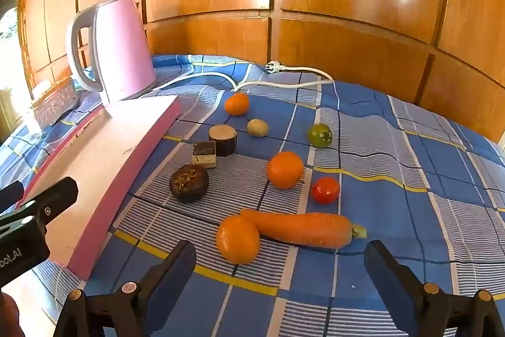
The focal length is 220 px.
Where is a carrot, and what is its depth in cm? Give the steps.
Pixel: (310, 229)
Endpoints: (301, 244), (304, 213)
Size in pixels = sqrt((304 - 301)^2 + (244 - 213)^2) = 31 px
Physical size ≈ 2.6 cm
Distance = focal length * physical size / size in pixels = 220 * 2.6 / 31 = 18.5 cm
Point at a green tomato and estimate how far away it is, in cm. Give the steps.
Pixel: (318, 134)
Endpoints: (319, 123), (319, 147)
Size in pixels = 147 - 123 = 24 px
Physical size ≈ 3.3 cm
Distance = focal length * physical size / size in pixels = 220 * 3.3 / 24 = 30.2 cm
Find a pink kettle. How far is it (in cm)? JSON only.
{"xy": [122, 68], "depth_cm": 31.8}
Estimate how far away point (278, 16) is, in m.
0.408
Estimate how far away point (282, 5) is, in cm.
38.3
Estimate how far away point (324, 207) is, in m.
0.220
